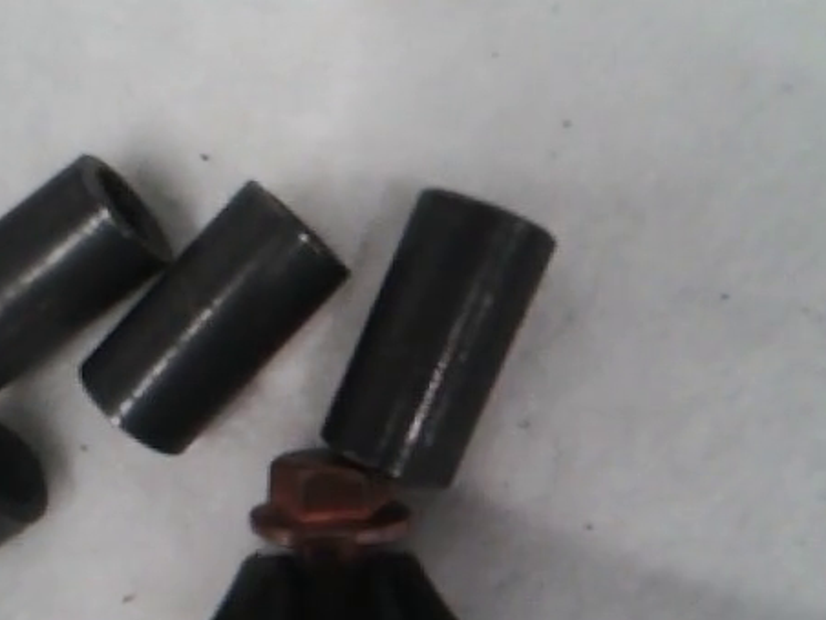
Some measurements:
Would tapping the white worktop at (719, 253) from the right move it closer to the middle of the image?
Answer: yes
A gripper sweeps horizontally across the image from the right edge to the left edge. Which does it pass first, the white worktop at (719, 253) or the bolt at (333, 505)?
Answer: the white worktop
